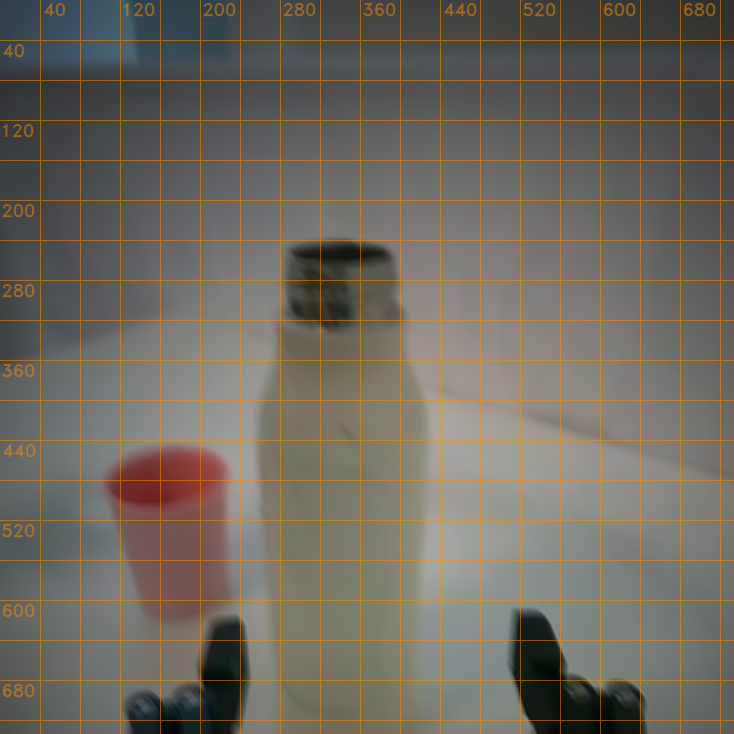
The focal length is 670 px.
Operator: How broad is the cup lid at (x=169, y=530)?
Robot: Approximately 5.5cm
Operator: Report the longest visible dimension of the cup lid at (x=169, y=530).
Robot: Approximately 9.9cm
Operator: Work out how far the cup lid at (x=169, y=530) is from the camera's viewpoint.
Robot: Approximately 34.9cm
